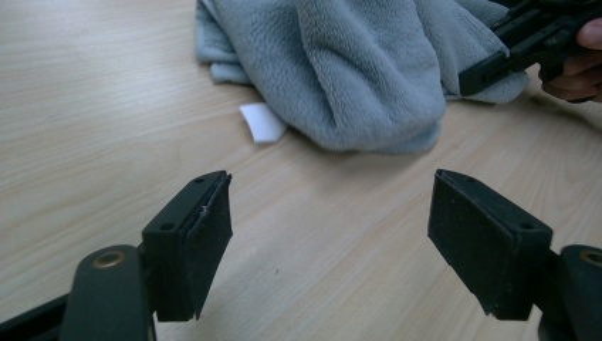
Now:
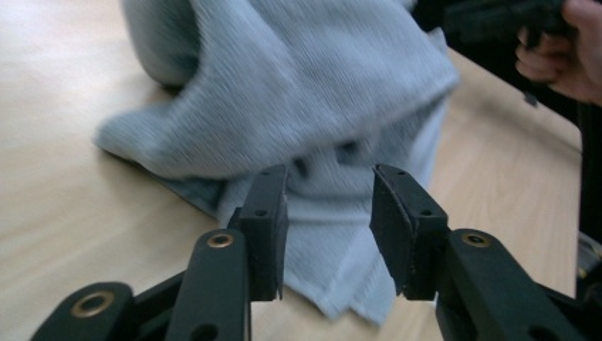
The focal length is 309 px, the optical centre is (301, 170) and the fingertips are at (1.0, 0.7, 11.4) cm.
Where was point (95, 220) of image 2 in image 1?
[139, 196]
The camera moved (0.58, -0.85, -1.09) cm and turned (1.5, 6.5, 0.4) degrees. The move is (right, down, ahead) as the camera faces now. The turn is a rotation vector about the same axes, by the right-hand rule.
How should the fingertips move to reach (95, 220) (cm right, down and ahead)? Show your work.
Match in image 1: (139, 196)
Lens distortion: small, but the point shifts too little to triangulate reliably
Depth by eye ≈ 15.3 cm
Right of the camera = (x - centre x) * depth / focal length = (95 - 301) * 15.3 / 309 = -10.2 cm
Down from the camera = (y - centre y) * depth / focal length = (220 - 170) * 15.3 / 309 = 2.5 cm
Offset = (right, down, depth) - fingertips = (-10.2, 2.5, 15.3) - (1.0, 0.7, 11.4) = (-11.2, 1.8, 3.9) cm
Between the fingers? no
